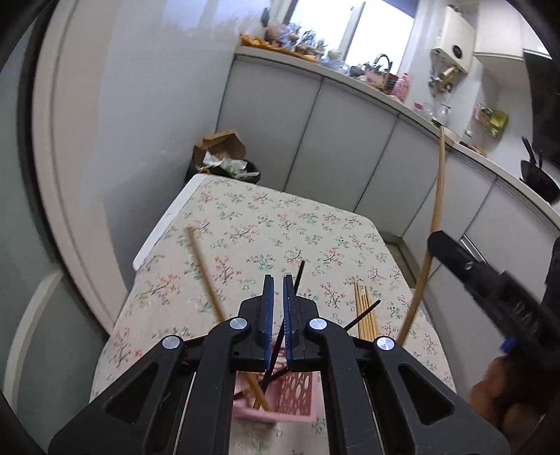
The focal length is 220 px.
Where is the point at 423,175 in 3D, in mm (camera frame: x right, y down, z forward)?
(800, -301, 987)

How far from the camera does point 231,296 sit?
323 mm

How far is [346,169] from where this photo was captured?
1.01 m

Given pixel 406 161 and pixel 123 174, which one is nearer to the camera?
pixel 123 174

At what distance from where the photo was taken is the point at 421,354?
30.5cm

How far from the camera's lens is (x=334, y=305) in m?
0.37

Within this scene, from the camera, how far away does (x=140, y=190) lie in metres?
0.45

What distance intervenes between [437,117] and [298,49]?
3.583ft

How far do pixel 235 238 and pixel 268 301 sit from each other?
1.132ft

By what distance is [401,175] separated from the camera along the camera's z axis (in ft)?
3.28

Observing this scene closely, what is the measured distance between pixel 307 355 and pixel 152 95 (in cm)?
53.1

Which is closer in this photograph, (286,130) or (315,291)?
(315,291)

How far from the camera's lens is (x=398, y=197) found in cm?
107.8

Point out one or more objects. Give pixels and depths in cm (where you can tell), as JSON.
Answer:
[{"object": "floral tablecloth", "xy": [280, 217], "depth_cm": 54.1}, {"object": "pink basket", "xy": [298, 392], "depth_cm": 17.0}, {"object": "wooden chopstick", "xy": [207, 280], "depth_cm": 33.0}, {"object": "black chopstick", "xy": [299, 275]}]

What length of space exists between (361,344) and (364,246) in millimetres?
521

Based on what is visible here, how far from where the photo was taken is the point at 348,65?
1178 mm

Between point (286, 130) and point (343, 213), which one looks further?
point (286, 130)

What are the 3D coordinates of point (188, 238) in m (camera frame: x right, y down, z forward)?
(-0.172, 0.017, 0.380)
